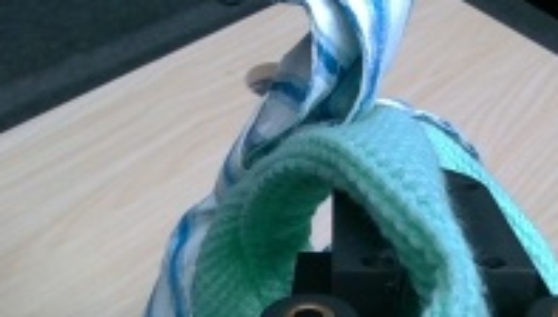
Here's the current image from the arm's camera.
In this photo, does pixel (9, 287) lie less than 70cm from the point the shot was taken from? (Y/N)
Y
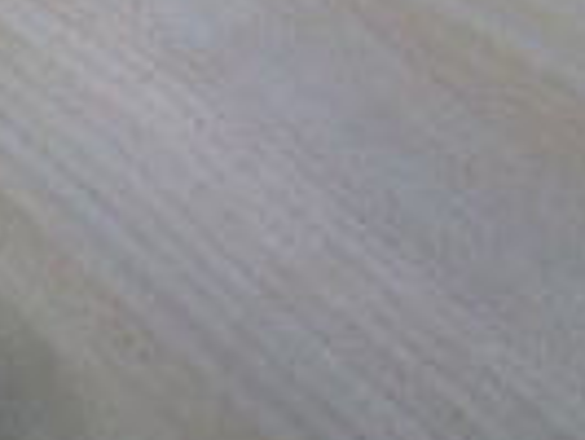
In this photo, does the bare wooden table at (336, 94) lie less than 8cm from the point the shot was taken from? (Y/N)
N
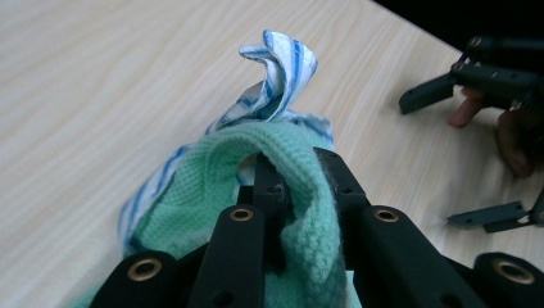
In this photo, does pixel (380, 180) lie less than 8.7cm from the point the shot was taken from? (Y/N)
N
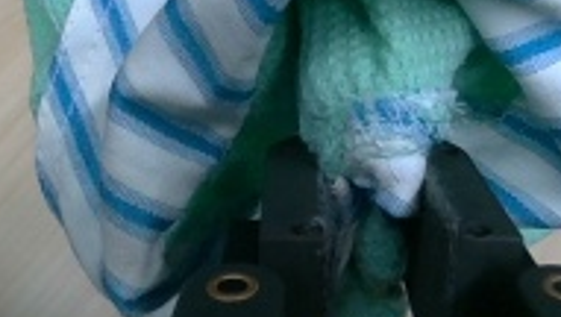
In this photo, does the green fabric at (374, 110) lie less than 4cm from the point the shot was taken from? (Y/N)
N
